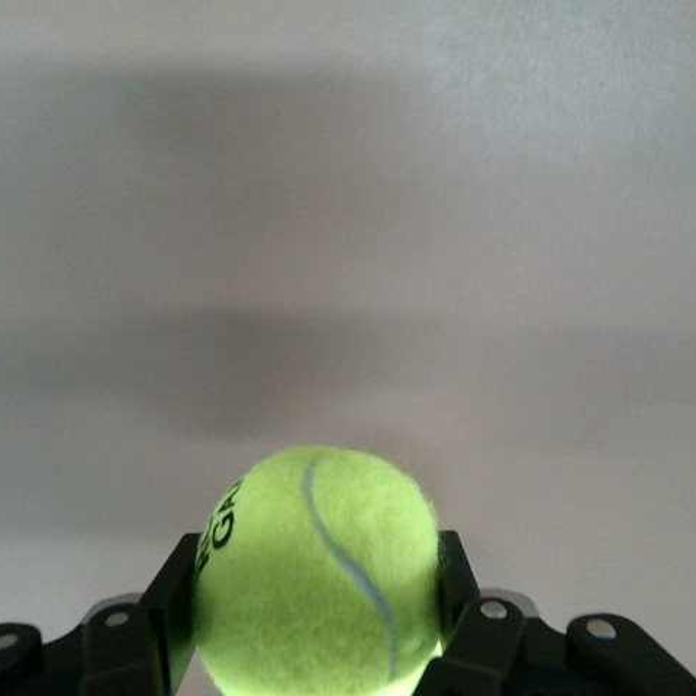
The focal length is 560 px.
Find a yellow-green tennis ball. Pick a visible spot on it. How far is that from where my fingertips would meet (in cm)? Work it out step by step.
Where the fingertips would meet: pixel (320, 554), depth ≈ 16.4 cm
Yellow-green tennis ball: pixel (316, 587), depth ≈ 11.8 cm
Ahead = object depth − fingertip depth = 11.8 − 16.4 = -4.6 cm
Right of the fingertips ≈ 0.2 cm
Down from the fingertips ≈ -1.0 cm
Straight-line distance = √(ahead² + right² + down²) = √((-4.6)² + 0.2² + (-1.0)²) = 4.7 cm
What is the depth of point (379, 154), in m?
0.224
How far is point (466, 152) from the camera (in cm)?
22.3
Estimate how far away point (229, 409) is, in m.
0.277
